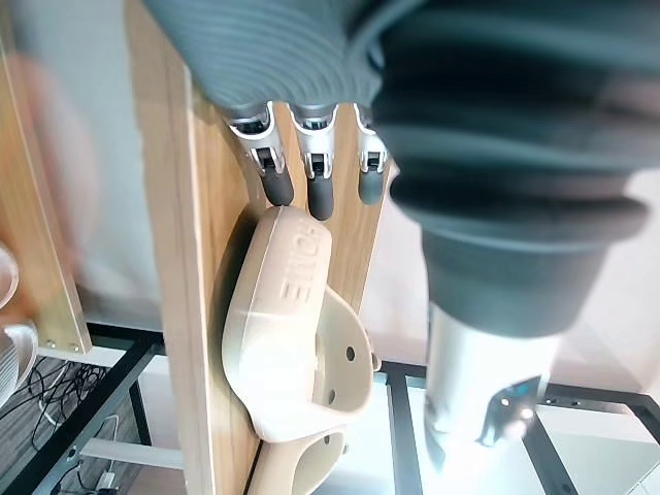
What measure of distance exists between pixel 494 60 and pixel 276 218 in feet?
0.25

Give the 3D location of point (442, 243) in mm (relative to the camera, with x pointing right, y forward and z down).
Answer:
(21, 64, -2)

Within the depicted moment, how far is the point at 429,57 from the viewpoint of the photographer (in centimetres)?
5.0

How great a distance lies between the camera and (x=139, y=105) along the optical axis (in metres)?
0.07

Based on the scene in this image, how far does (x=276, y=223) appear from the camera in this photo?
0.10m

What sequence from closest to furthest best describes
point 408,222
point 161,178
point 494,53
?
point 494,53
point 161,178
point 408,222

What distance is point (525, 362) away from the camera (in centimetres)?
7.2

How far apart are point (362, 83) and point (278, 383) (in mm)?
85

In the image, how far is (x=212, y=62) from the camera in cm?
6.3

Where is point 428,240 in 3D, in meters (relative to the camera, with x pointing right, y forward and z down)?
(0.019, 0.068, -0.003)

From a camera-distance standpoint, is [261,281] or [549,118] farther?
[261,281]

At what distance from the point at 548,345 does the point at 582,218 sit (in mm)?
33

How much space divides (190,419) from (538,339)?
0.376ft

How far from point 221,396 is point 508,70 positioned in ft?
0.42

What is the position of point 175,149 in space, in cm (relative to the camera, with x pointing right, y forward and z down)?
(-4.1, 7.7, -2.6)

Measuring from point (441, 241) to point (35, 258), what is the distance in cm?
46.9

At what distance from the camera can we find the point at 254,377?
0.09 meters

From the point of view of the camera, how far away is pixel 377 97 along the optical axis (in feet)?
0.20

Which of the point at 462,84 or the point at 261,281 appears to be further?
the point at 261,281

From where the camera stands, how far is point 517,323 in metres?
0.07

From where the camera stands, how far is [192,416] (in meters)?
0.11

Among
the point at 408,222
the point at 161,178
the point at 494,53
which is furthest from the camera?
the point at 408,222

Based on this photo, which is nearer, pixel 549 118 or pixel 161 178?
pixel 549 118
